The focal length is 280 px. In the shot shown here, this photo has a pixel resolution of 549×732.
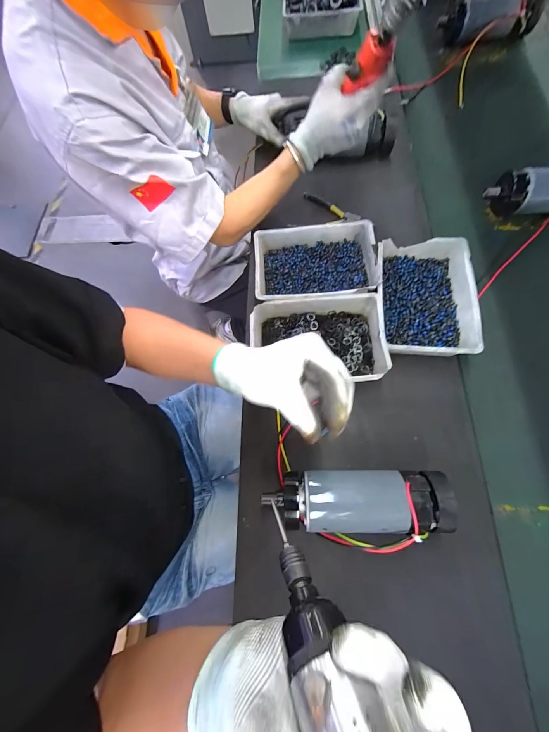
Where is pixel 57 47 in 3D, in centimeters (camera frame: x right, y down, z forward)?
(-25.4, -37.4, 32.9)

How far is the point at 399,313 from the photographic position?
18.65 inches

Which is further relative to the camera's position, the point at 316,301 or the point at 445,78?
the point at 445,78

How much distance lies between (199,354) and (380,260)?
0.346m

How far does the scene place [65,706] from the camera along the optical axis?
0.220m

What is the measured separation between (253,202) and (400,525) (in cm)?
53.9

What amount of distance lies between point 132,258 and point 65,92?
1.484 m

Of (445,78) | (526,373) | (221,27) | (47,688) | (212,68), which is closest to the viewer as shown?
(47,688)

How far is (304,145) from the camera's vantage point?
44.8 cm

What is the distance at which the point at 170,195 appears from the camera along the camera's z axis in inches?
17.16

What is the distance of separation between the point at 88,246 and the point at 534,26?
196.5 centimetres

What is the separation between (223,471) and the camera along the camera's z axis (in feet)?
1.975

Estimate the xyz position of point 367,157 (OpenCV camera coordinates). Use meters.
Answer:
(0.193, -0.433, 0.584)

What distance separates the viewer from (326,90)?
0.398 metres

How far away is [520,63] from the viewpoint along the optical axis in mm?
649

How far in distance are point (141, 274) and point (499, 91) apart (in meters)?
1.711

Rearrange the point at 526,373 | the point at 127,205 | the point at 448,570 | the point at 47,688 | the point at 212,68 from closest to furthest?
the point at 47,688, the point at 448,570, the point at 127,205, the point at 526,373, the point at 212,68

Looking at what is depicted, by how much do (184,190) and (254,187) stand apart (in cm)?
12.1

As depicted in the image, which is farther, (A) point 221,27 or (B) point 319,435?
(A) point 221,27

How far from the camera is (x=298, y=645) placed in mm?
147

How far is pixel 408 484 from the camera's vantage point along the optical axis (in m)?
0.340

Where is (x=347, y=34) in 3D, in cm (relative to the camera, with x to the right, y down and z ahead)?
(20.0, -90.8, 76.8)

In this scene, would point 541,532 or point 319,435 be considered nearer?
point 319,435
